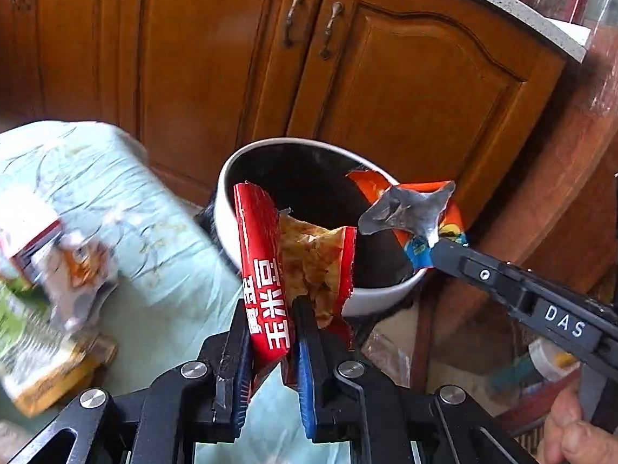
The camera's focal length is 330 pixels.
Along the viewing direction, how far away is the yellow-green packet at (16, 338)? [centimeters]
From the lens, the yellow-green packet at (16, 338) is about 15.0 cm away.

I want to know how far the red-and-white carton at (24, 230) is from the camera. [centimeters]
Looking through the camera, the red-and-white carton at (24, 230) is about 18.8 cm away.

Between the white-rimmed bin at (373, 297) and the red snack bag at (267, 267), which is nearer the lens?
Out of the red snack bag at (267, 267) and the white-rimmed bin at (373, 297), closest to the camera is the red snack bag.

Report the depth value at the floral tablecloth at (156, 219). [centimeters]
From where the picture was taken, the floral tablecloth at (156, 219) is about 26.5 cm away.

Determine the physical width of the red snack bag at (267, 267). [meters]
The real-world width of the red snack bag at (267, 267) is close to 0.012 m.

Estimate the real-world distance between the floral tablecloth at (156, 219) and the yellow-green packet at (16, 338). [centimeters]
The floral tablecloth at (156, 219) and the yellow-green packet at (16, 338) are 14.9 cm apart.

